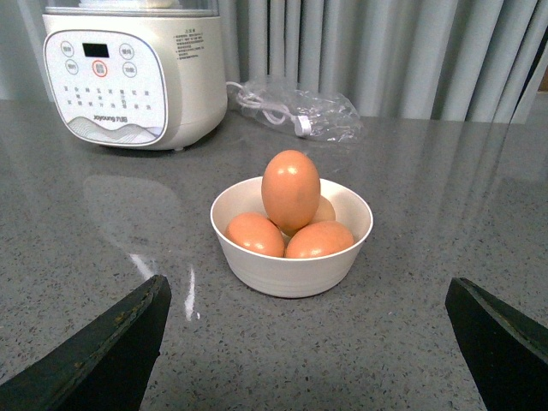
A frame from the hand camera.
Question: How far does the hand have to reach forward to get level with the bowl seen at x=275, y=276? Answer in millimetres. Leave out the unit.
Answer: 92

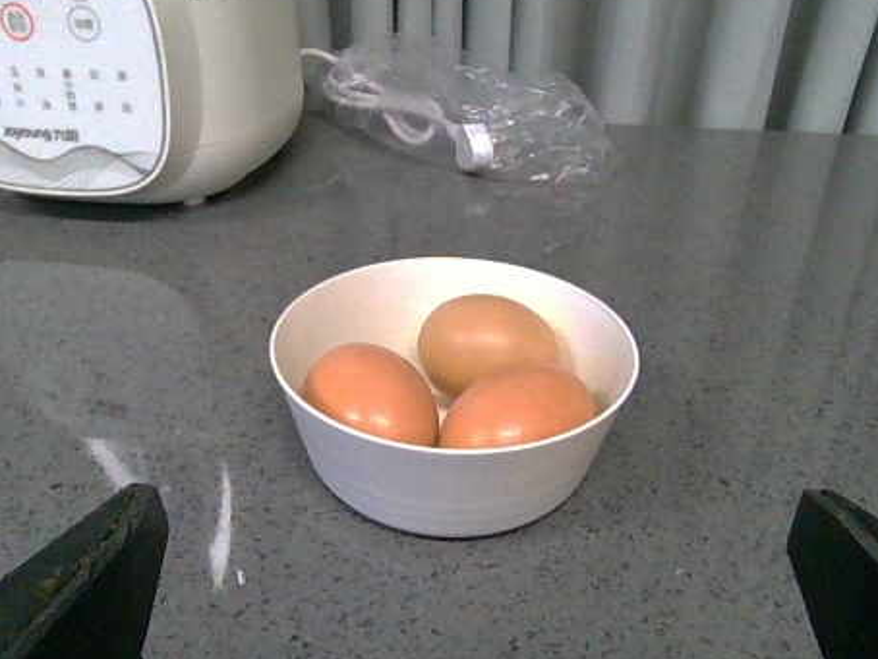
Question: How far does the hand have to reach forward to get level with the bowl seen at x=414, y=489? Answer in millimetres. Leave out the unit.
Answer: 90

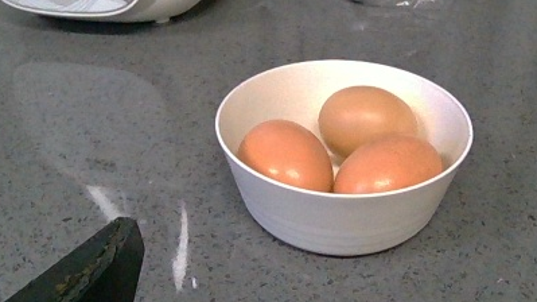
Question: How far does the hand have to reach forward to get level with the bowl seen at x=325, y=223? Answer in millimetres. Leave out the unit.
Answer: 89

